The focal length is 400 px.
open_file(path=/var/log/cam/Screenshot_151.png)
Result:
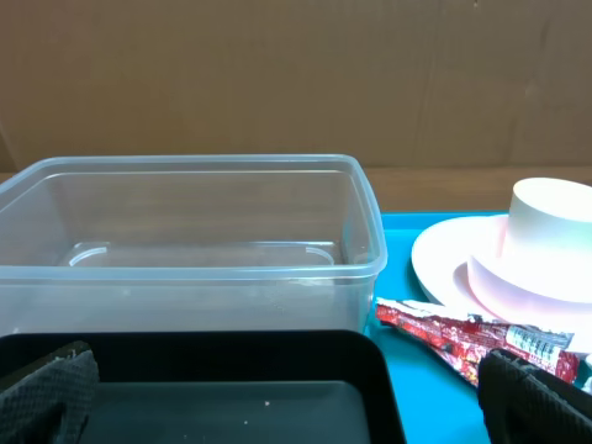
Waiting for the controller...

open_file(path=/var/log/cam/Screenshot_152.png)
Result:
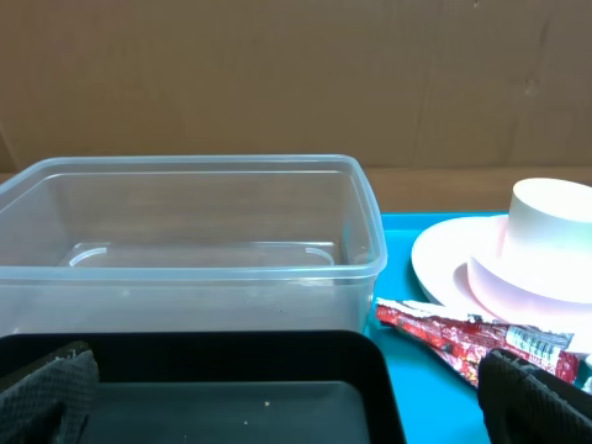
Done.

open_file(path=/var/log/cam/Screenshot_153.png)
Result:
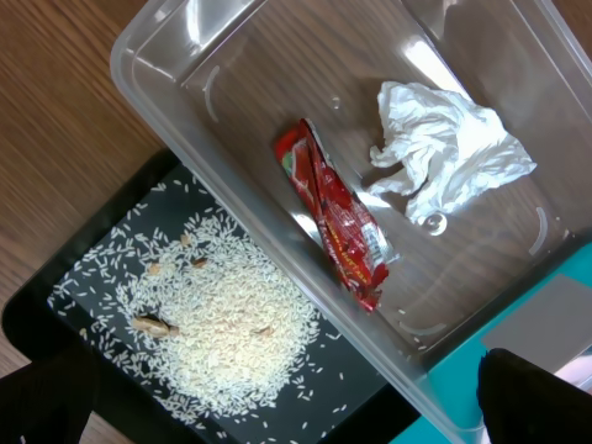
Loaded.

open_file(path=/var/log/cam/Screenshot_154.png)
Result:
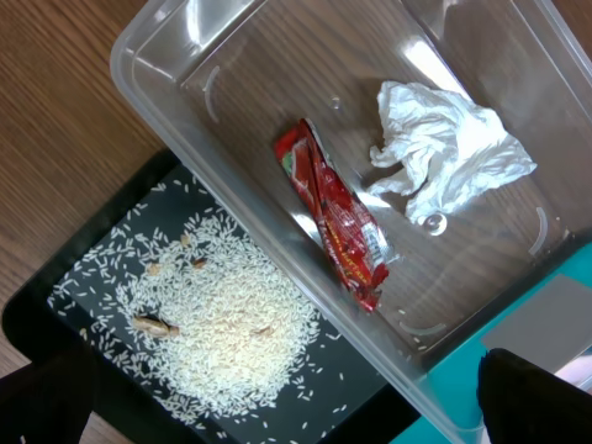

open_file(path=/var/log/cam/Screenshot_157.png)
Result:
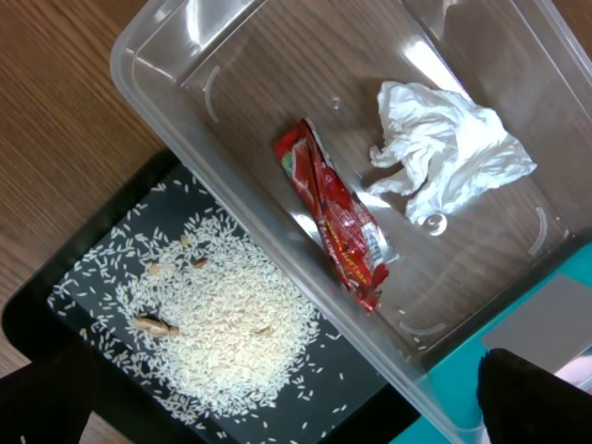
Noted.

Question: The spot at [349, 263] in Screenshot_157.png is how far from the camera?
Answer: ~279 mm.

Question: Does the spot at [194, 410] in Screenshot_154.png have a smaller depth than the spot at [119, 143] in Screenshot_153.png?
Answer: Nope.

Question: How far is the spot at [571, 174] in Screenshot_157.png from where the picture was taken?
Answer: ~307 mm.

